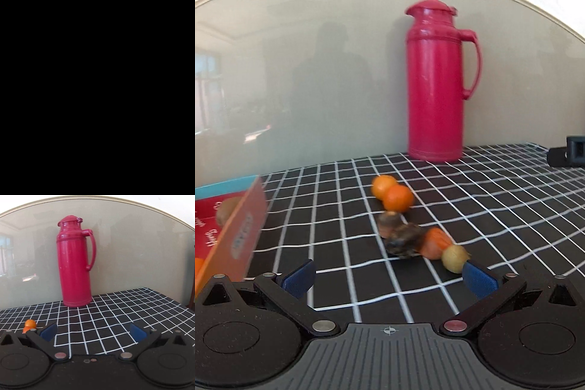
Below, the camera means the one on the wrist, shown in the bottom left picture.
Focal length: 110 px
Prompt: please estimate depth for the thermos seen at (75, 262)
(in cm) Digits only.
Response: 40.3

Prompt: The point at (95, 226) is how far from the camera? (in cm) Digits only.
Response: 48.4

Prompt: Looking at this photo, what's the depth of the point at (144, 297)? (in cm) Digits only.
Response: 48.5

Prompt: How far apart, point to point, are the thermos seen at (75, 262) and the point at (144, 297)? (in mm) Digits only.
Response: 340

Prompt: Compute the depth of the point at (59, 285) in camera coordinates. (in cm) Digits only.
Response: 52.3

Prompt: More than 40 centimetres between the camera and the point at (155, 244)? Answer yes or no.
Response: yes

